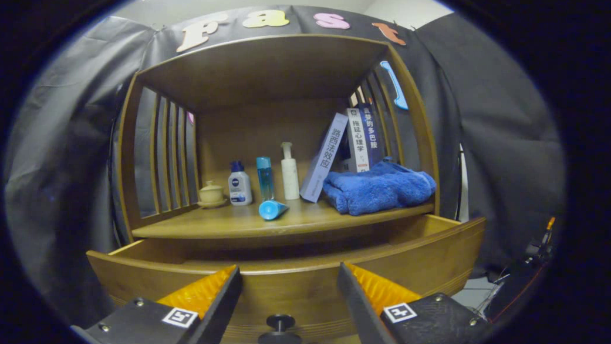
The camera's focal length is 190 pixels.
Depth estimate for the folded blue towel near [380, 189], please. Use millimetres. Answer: 267 millimetres
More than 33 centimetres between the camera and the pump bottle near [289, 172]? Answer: yes
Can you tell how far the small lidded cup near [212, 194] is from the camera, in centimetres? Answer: 49.0 centimetres
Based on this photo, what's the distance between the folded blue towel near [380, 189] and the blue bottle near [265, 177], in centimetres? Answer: 34.4 centimetres
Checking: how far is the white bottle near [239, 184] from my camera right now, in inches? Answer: 20.0 inches
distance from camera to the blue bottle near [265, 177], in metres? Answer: 0.528 metres
